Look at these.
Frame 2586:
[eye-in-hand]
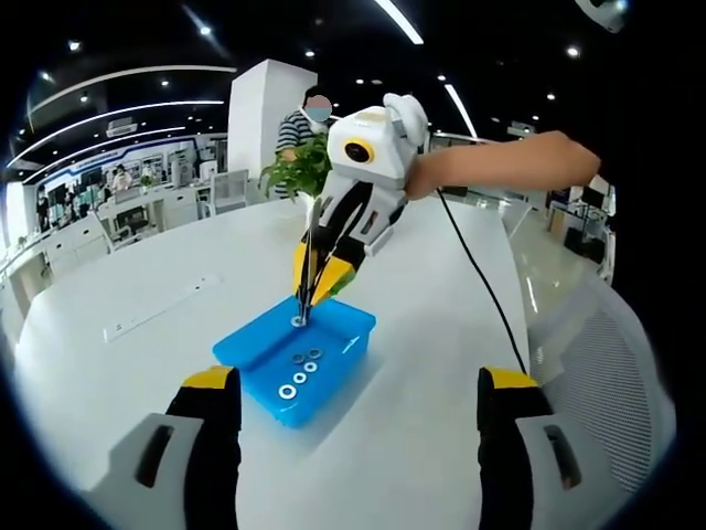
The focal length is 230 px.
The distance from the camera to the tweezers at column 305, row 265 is 20.4 centimetres.
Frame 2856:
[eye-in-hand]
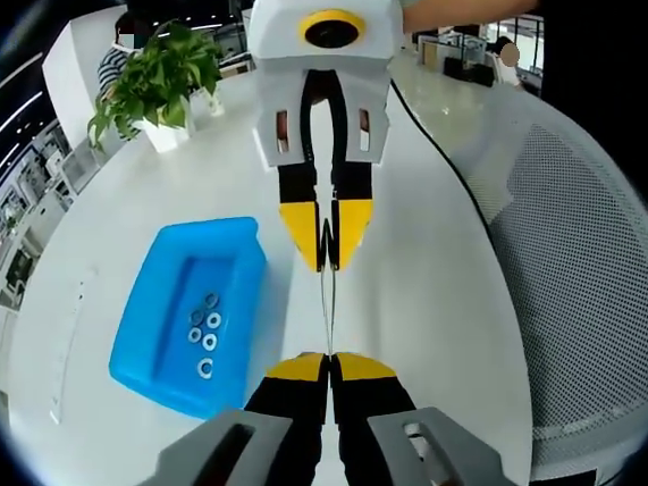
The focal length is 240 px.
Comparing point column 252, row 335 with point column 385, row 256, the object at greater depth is point column 385, row 256.
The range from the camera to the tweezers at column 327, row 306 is 20.2 centimetres.
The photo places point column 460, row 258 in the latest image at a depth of 21.1 centimetres.
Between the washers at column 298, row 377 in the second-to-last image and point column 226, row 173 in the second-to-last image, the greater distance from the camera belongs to point column 226, row 173 in the second-to-last image.
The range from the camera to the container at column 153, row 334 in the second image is 18.1 centimetres.
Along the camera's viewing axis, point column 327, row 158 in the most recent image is 35.0 centimetres out.
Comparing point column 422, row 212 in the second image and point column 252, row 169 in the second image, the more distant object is point column 252, row 169 in the second image.
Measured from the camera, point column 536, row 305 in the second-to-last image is 183.1 centimetres away.
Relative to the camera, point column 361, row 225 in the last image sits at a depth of 14.1 centimetres.
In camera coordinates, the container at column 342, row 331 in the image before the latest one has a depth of 31.7 centimetres.
